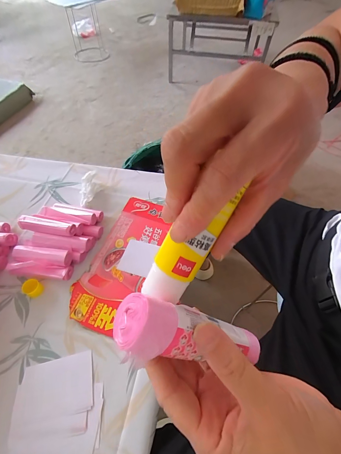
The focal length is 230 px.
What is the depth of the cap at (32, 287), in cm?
45.5
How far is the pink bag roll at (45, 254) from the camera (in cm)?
48.8
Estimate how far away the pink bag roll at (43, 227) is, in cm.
49.0
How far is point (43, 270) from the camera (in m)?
0.46
